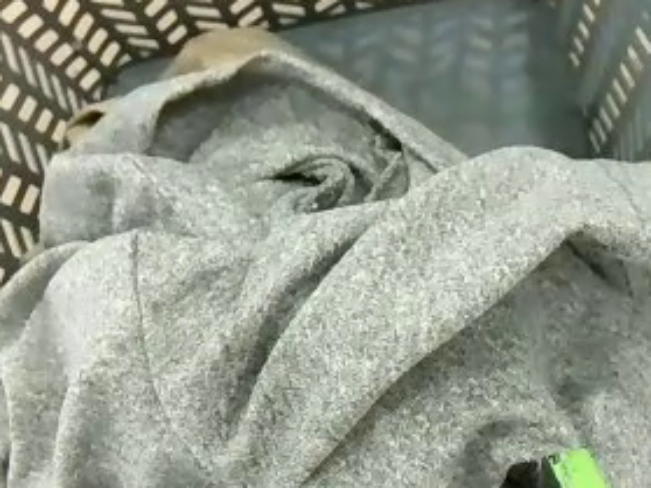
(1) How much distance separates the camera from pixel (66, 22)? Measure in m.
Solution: 0.359 meters
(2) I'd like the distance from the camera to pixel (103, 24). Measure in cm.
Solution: 37.2 centimeters
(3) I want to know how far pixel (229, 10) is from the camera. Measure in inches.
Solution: 14.8 inches
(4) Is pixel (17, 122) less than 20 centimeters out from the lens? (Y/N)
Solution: N
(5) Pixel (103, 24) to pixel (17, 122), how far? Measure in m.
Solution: 0.065 meters
